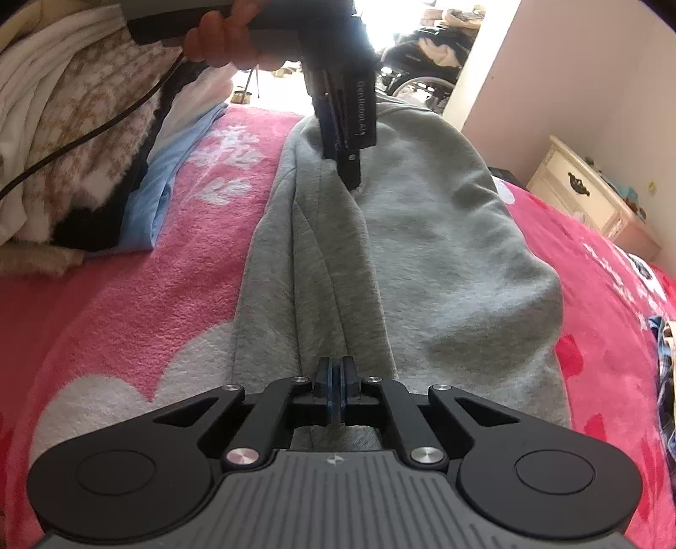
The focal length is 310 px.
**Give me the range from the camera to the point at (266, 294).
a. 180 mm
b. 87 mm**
a.

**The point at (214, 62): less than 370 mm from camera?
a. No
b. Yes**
b.

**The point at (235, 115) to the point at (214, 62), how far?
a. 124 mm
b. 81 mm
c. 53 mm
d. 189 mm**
d.

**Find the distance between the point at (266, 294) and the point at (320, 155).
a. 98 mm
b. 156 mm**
b.

